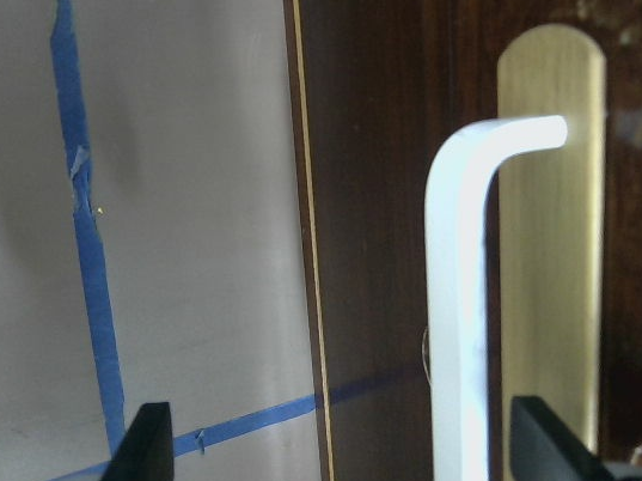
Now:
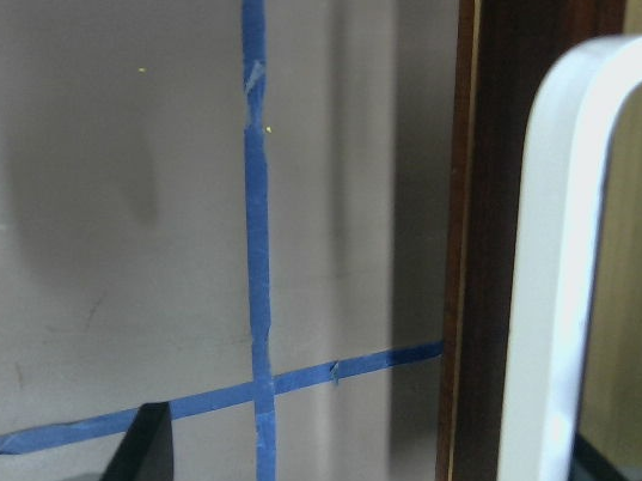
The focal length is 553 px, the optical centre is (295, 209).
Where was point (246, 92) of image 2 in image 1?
[71, 177]
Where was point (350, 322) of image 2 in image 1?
[212, 389]
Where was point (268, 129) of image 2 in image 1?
[99, 210]
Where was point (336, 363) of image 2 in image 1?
[201, 431]
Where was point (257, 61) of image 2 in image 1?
[80, 146]
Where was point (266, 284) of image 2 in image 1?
[114, 361]
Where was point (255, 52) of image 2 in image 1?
[77, 138]
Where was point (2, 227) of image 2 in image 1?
out of view
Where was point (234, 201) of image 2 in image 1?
[71, 284]
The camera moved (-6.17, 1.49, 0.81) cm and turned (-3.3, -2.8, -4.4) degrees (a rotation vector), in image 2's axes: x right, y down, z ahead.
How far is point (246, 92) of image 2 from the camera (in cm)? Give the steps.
Same point in image 1: (71, 177)
Lens distortion: small
Without the rotation = (71, 177) rotated by (3.3, 2.8, 4.4) degrees = (105, 130)
Parallax in x = 105 - 246 = -141 px
Pixels from centre = 105 - 295 = -190 px
Depth = (focal length * move right - pixels from centre * move ahead) / parallax = (553 * (-6.17) - (-190) * 0.81) / (-141) = (-3412.01 - (-153.9)) / (-141) = -3258.11 / (-141) = 23.1 cm
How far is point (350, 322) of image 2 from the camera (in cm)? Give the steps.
Same point in image 1: (212, 389)
Lens distortion: small
Without the rotation = (212, 389) rotated by (3.3, 2.8, 4.4) degrees = (229, 348)
Parallax in x = 229 - 350 = -121 px
Pixels from centre = 229 - 295 = -66 px
Depth = (focal length * move right - pixels from centre * move ahead) / parallax = (553 * (-6.17) - (-66) * 0.81) / (-121) = (-3412.01 - (-53.46)) / (-121) = -3358.55 / (-121) = 27.8 cm
